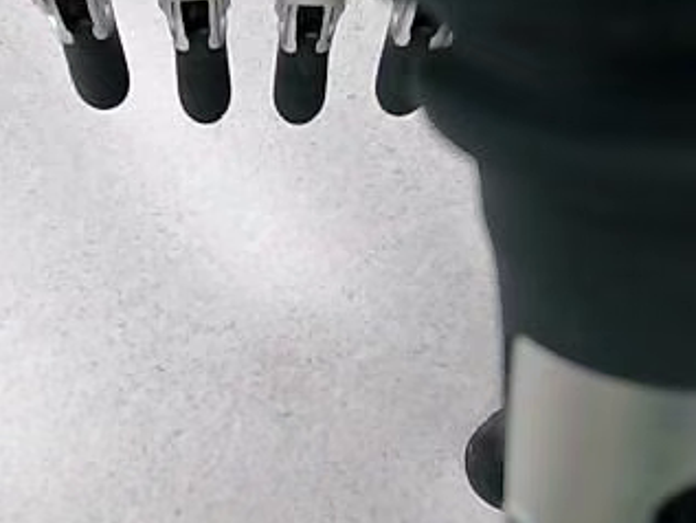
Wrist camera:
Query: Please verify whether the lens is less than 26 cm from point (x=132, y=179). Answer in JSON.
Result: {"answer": false}
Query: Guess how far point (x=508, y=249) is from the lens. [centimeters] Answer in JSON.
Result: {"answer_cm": 7.1}
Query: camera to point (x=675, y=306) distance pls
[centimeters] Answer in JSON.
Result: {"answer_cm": 6.6}
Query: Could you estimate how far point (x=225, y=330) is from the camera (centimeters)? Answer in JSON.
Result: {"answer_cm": 43.5}
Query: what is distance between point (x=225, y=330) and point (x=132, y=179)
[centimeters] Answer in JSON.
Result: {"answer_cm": 12.4}
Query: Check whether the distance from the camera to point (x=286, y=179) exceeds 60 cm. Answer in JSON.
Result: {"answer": false}
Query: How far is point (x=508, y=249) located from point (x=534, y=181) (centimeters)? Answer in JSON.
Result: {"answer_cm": 0.9}
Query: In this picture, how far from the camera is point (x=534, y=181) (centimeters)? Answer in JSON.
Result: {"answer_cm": 6.4}
